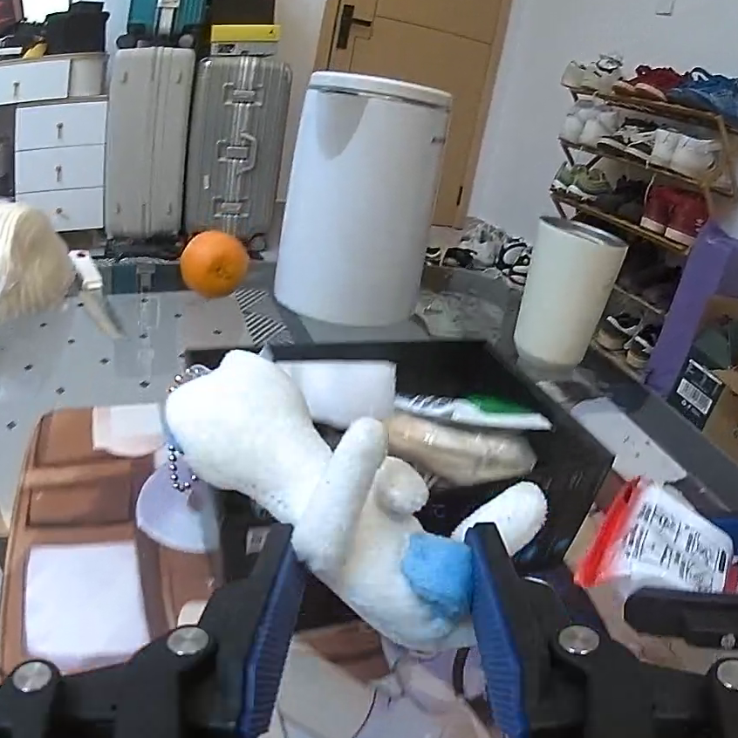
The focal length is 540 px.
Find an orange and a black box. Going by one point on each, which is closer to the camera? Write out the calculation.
Orange: pixel (213, 263), depth: about 45.2 cm
Black box: pixel (573, 431), depth: about 25.2 cm
Comparison: 25.2 < 45.2
Closer to the camera: black box
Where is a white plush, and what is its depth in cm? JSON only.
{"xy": [338, 509], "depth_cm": 11.1}
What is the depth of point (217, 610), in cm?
8.8
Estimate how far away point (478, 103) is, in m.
2.438
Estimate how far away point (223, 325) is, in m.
0.445
